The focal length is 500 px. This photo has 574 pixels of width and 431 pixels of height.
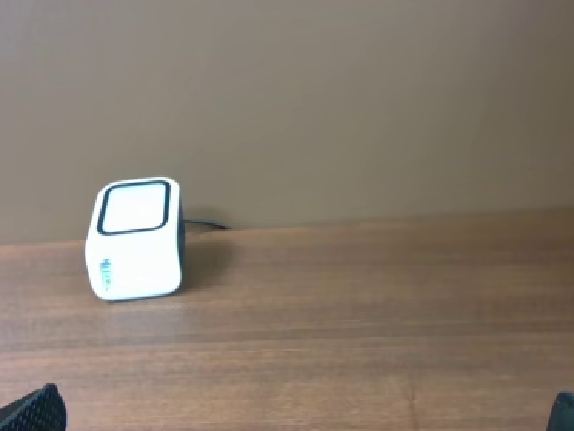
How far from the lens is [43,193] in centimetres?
64.2

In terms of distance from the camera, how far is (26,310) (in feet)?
1.669

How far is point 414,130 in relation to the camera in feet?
1.957

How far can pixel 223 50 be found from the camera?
0.567m

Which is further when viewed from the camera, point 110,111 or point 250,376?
point 110,111

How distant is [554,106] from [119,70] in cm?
50.9

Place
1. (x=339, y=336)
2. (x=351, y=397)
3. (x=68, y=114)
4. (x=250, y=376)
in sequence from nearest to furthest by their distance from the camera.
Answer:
(x=351, y=397) < (x=250, y=376) < (x=339, y=336) < (x=68, y=114)

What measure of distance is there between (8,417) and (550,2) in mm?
623

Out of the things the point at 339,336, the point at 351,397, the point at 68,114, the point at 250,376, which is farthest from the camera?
the point at 68,114

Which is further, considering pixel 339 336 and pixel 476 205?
pixel 476 205

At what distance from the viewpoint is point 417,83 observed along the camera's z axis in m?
0.575

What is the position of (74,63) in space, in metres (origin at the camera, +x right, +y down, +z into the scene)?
(-0.240, -0.171, 0.578)

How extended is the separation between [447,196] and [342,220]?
0.136 meters

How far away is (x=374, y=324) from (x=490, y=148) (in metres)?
0.300

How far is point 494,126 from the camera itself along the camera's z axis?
592 millimetres

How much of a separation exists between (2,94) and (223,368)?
1.416 feet

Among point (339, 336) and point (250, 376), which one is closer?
point (250, 376)

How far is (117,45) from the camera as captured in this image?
568 millimetres

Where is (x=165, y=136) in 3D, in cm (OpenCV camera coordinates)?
(-14.5, -9.5, 60.9)

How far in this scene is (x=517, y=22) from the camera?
1.789ft

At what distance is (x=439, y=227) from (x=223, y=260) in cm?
26.2

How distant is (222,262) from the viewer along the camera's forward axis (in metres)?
0.569

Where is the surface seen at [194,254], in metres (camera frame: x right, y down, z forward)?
(-0.108, 0.047, 0.592)
